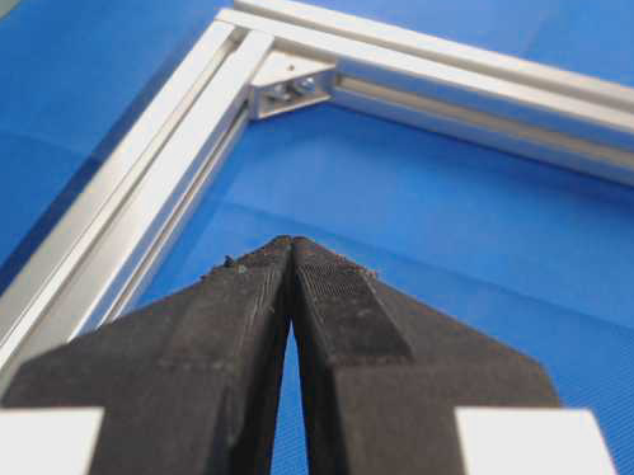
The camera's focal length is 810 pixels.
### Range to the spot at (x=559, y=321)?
Roughly 12in.

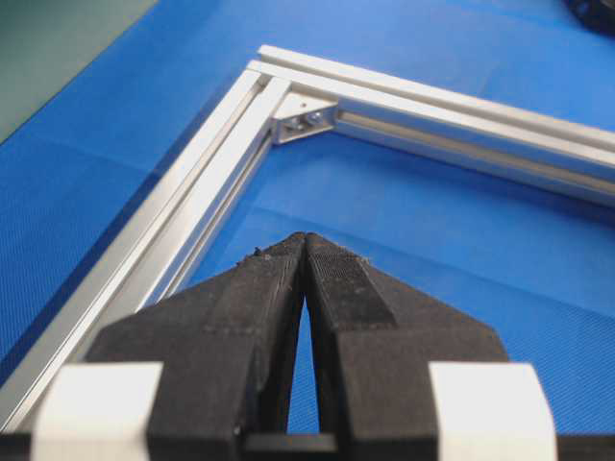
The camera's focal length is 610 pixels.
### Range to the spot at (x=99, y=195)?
Roughly 13in.

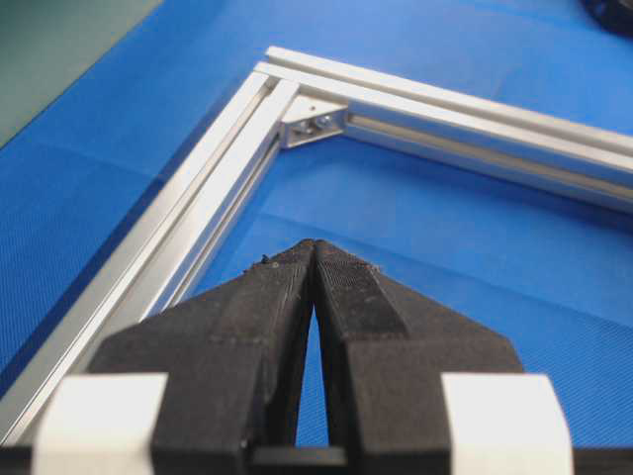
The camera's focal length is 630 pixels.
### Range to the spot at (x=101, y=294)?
Roughly 10in.

